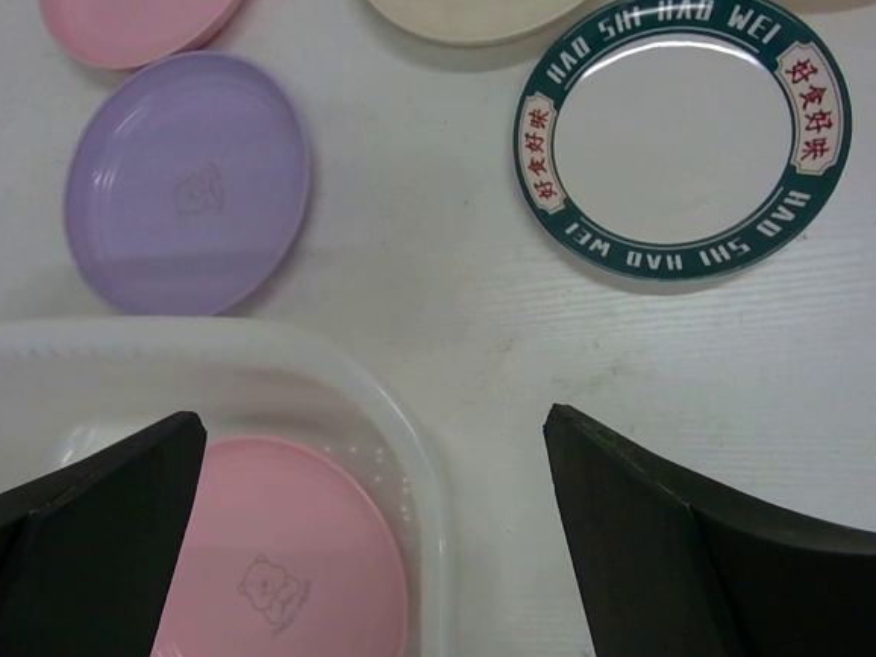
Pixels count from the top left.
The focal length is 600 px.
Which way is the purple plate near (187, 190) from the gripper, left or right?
left
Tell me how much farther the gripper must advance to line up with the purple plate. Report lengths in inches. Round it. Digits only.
11
